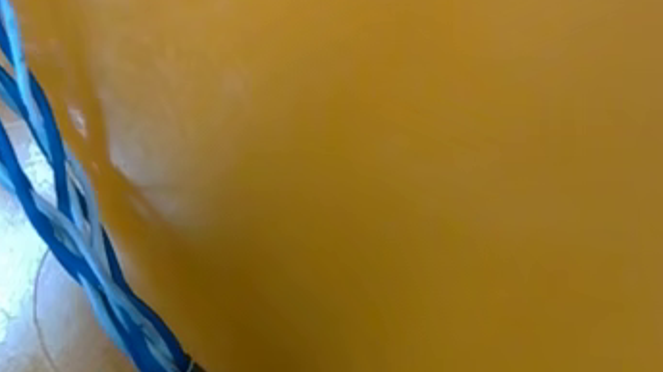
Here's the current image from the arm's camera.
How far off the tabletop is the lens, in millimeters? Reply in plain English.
The camera is at 78mm.
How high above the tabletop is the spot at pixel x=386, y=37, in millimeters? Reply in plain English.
Its height is 0mm.
